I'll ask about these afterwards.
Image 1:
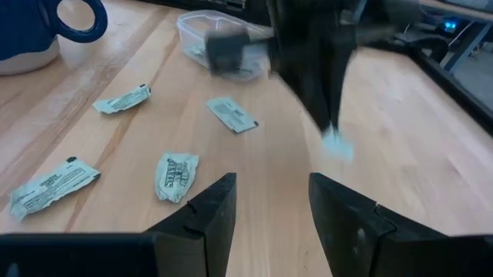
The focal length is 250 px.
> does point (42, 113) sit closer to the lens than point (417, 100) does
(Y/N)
Y
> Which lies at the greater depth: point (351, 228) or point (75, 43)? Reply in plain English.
Measured from the camera, the farther of point (351, 228) and point (75, 43) is point (75, 43).
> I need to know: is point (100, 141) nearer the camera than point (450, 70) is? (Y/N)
Y
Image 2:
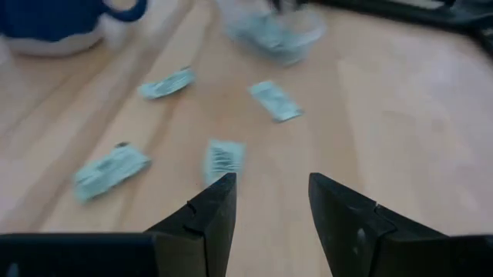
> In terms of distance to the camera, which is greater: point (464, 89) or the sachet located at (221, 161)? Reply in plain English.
Of the pair point (464, 89) and the sachet located at (221, 161), the one farther out is point (464, 89).
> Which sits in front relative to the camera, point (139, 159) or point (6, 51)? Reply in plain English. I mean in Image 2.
Depth-wise, of point (139, 159) and point (6, 51), the nearer is point (139, 159).
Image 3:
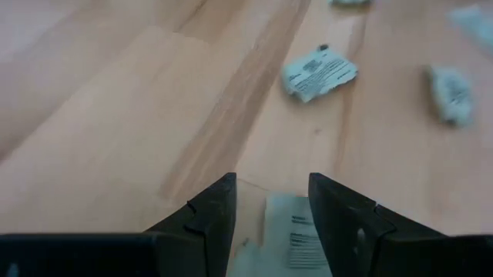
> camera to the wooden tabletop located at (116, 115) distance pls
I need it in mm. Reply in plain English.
The camera sees the wooden tabletop located at (116, 115) at a depth of 127 mm.
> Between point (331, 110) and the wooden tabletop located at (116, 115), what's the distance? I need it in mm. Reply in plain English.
The vector from point (331, 110) to the wooden tabletop located at (116, 115) has a length of 117 mm.
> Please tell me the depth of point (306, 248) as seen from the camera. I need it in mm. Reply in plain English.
The image puts point (306, 248) at a depth of 101 mm.
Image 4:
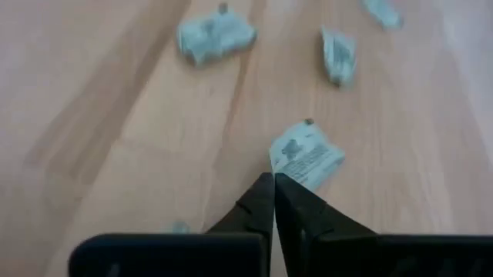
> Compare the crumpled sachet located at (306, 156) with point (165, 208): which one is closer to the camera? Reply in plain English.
In this photo, of the crumpled sachet located at (306, 156) and point (165, 208), the one closer to the camera is point (165, 208).
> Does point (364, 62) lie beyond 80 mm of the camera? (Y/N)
Y
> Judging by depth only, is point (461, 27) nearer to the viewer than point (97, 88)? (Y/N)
N
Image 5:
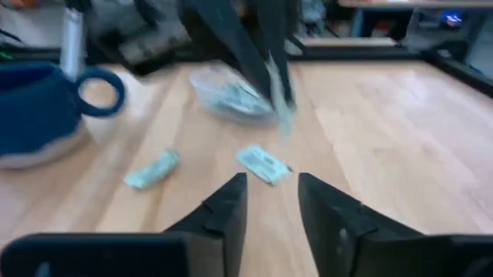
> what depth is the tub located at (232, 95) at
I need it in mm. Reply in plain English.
The distance between the lens and the tub located at (232, 95) is 352 mm.
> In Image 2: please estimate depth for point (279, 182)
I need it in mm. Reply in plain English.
Point (279, 182) lies at roughly 210 mm from the camera.
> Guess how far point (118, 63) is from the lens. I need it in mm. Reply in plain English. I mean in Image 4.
Point (118, 63) lies at roughly 128 mm from the camera.
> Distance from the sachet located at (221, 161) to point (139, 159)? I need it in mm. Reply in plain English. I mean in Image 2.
Point (139, 159) and the sachet located at (221, 161) are 67 mm apart.
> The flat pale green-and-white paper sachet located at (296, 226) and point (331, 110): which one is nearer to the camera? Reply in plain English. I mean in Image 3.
The flat pale green-and-white paper sachet located at (296, 226) and point (331, 110) differ in depth, and the closer of them is the flat pale green-and-white paper sachet located at (296, 226).
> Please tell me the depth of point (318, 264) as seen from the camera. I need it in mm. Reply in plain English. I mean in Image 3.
Looking through the camera, point (318, 264) is about 99 mm away.
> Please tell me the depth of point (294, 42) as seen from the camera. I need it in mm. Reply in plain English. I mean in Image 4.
From where the picture was taken, point (294, 42) is about 177 mm away.
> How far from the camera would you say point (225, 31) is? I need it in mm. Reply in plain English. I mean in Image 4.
Point (225, 31) appears at a camera distance of 155 mm.
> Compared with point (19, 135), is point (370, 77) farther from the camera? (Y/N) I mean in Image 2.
Y
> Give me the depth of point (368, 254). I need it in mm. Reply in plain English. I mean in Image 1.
Point (368, 254) sits 63 mm from the camera.
